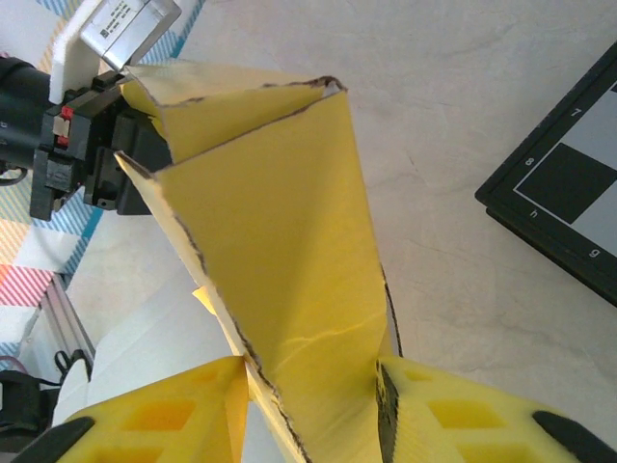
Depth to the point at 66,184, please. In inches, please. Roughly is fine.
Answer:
About 8 in.
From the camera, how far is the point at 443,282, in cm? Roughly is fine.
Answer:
Roughly 31 cm from the viewpoint.
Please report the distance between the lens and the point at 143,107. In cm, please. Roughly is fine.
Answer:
Around 22 cm.
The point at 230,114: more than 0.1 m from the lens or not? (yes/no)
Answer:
No
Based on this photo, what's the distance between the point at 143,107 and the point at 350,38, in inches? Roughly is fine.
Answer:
12 in or so.
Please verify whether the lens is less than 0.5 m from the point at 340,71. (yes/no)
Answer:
Yes
